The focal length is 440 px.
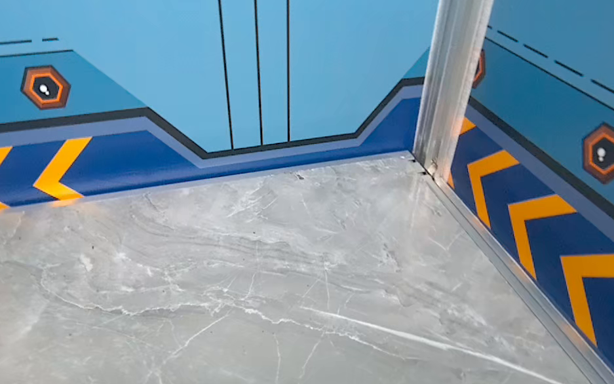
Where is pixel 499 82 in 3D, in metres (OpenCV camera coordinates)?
(0.210, -0.111, 0.503)

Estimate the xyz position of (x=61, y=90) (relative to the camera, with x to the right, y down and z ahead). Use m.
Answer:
(-0.263, -0.100, 0.467)

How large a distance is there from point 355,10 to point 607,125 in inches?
10.87

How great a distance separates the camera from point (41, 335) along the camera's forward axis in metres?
0.349

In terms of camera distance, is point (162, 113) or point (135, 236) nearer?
point (135, 236)

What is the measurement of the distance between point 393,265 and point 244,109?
25.1cm

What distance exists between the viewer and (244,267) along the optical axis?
0.418 metres

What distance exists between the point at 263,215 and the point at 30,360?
246 millimetres

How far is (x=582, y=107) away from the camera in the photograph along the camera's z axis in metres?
0.404

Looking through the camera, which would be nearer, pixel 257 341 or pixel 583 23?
pixel 257 341

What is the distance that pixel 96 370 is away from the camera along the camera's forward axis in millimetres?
326

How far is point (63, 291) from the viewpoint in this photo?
38.6cm

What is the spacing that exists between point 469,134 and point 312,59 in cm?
21.4

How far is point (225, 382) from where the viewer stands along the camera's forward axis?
322 mm

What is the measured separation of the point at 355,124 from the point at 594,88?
0.269 m

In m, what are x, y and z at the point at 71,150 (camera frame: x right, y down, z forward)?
(-0.272, -0.044, 0.501)

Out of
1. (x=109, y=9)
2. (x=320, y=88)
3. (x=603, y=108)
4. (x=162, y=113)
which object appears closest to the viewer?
(x=603, y=108)

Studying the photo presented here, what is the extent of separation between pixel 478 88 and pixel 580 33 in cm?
14.6

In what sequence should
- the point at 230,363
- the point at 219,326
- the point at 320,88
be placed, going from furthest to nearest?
the point at 320,88 > the point at 219,326 > the point at 230,363

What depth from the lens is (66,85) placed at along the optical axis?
0.466 metres

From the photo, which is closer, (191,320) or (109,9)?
(191,320)

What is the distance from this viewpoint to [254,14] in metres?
0.487

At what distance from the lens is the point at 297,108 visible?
0.555 metres
